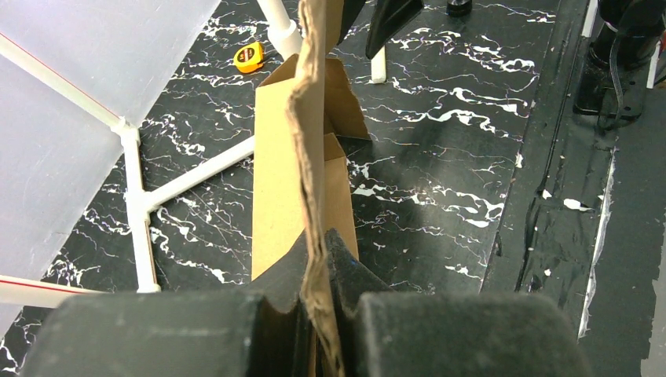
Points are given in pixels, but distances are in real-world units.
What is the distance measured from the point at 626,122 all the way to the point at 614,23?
4.69 inches

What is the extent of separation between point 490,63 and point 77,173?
75.5 cm

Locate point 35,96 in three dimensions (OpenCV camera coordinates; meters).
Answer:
(-0.485, -0.158, 0.558)

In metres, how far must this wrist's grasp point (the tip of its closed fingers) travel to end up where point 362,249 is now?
0.320

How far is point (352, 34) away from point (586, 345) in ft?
1.892

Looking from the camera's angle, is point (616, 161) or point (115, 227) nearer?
point (616, 161)

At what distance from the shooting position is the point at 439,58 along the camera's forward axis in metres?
0.548

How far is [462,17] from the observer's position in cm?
56.6

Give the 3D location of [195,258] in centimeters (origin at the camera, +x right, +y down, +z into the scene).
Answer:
(-20.9, 10.5, 53.6)

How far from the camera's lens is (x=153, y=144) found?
0.678 meters

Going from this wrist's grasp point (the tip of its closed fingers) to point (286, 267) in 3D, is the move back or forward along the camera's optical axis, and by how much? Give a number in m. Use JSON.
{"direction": "back", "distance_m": 0.054}

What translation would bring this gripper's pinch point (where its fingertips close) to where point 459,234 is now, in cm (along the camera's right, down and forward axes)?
(17.0, 3.6, 28.0)

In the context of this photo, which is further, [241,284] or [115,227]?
[115,227]

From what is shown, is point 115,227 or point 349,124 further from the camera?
point 115,227

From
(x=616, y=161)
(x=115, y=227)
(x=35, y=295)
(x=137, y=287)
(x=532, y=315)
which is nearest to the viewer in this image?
(x=532, y=315)

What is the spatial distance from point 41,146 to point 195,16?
42.7 cm

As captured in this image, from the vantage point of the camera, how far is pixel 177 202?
594mm

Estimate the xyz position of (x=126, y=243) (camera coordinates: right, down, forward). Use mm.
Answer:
(-354, 90, 594)

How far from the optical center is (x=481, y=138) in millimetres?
471

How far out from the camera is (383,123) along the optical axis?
0.530 m

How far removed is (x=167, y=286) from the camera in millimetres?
531

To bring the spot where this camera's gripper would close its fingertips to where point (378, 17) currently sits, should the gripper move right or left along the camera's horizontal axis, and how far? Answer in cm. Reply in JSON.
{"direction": "right", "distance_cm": 5.7}

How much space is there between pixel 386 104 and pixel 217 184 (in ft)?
1.026

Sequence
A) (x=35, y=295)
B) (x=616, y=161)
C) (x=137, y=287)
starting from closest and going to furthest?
(x=35, y=295) → (x=616, y=161) → (x=137, y=287)

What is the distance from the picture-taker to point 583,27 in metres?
0.494

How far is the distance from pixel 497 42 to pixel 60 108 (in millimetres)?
746

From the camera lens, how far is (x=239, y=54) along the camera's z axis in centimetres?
67.5
